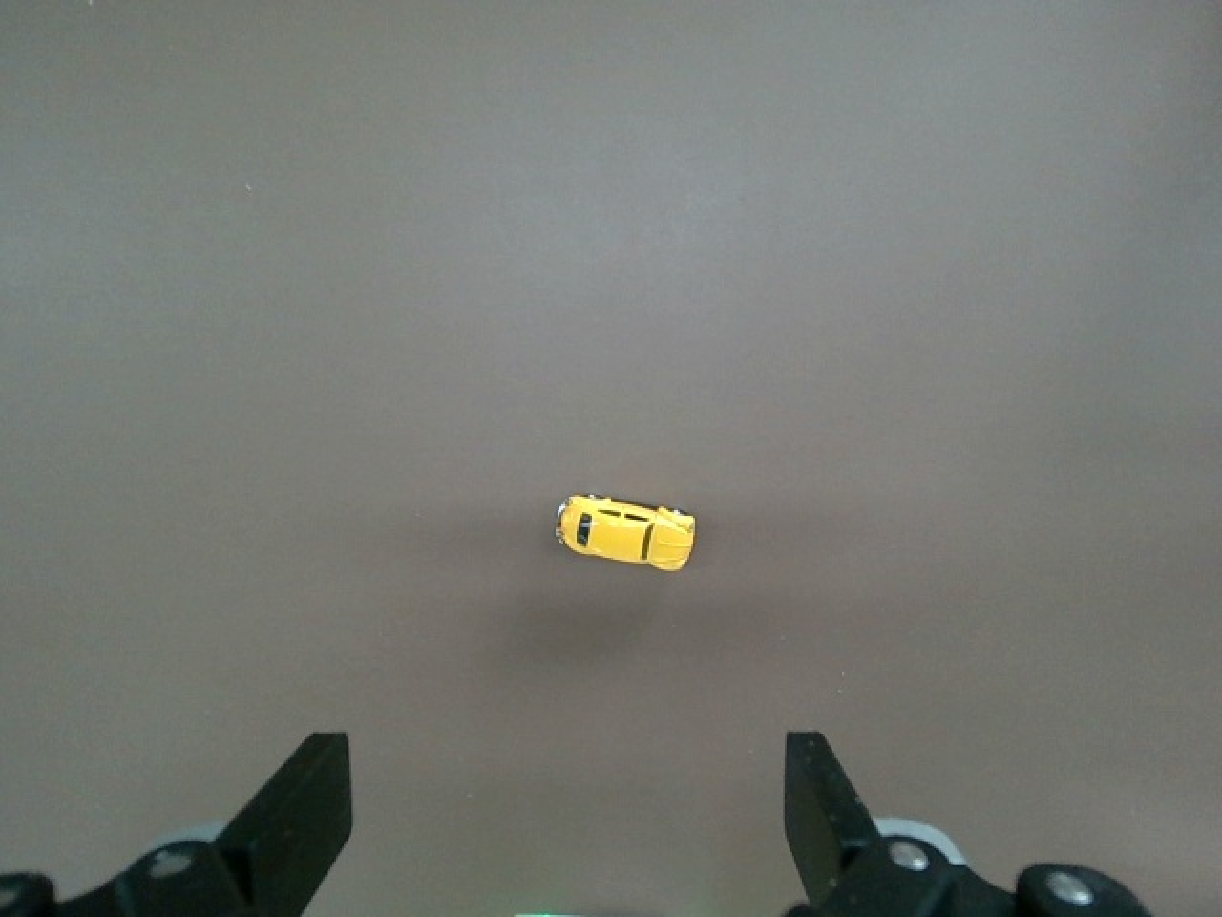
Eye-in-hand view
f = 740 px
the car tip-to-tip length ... 10.8cm.
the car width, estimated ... 4.5cm.
